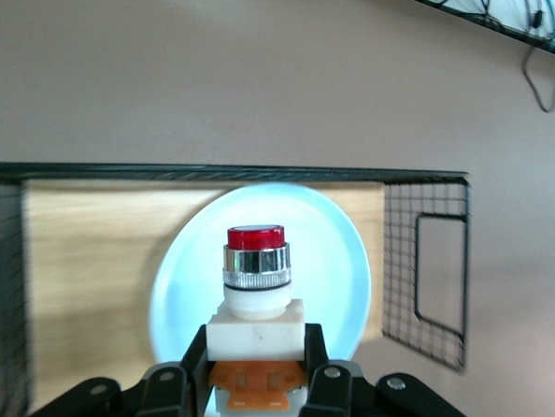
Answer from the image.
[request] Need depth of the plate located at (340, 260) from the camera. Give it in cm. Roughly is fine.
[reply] about 34 centimetres
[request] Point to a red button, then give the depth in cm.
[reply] (256, 289), 14 centimetres
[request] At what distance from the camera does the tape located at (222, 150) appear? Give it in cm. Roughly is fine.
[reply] can't see any tape
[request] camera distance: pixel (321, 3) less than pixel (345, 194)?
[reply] no
